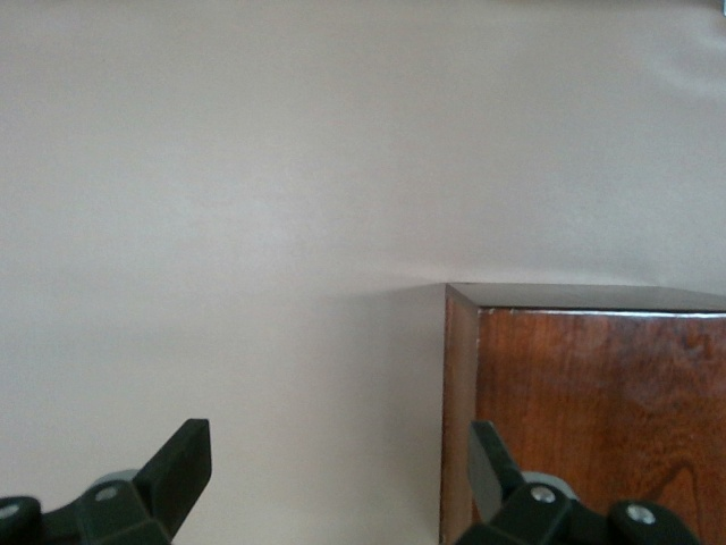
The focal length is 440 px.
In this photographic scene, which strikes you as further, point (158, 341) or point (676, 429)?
point (158, 341)

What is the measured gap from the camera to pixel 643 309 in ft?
1.079

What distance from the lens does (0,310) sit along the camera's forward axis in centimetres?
58.4

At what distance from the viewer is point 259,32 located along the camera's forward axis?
21.17 inches

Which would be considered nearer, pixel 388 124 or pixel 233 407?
pixel 388 124

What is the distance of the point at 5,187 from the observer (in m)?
0.571

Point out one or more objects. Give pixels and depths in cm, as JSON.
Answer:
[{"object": "box", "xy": [600, 410], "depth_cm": 33.2}]

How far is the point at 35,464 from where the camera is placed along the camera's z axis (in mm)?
596

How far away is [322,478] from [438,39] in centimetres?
56.9

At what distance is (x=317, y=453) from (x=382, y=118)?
0.432 m

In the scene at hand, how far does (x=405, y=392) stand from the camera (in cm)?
55.6

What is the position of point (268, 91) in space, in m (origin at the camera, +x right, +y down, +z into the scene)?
(-0.122, -0.230, 0.542)

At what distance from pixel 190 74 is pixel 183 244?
0.213m

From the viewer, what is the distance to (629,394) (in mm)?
329

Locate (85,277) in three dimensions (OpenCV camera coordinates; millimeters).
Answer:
(-370, 0, 574)

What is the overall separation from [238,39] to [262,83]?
62 millimetres

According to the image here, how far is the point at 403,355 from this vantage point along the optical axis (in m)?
0.553

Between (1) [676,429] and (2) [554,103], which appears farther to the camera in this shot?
(2) [554,103]
